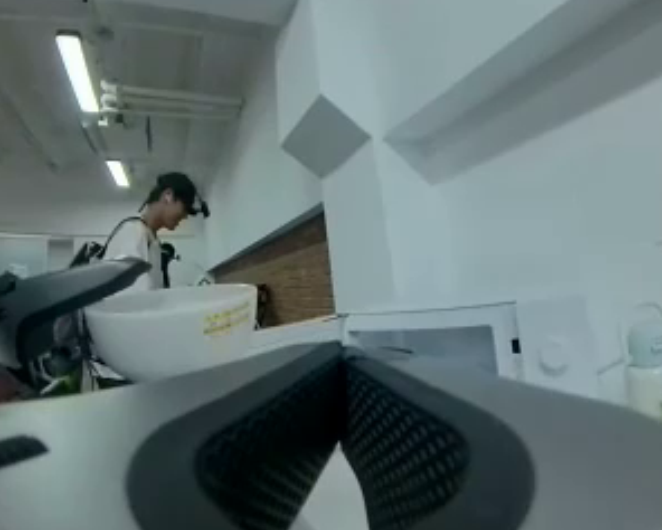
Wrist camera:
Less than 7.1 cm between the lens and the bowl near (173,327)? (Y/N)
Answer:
N
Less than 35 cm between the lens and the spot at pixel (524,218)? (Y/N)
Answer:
N
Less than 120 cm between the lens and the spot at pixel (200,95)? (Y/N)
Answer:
N
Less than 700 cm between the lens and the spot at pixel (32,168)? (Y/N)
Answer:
Y
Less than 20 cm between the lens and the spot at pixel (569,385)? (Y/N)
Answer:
N
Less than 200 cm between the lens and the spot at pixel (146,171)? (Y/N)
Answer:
N
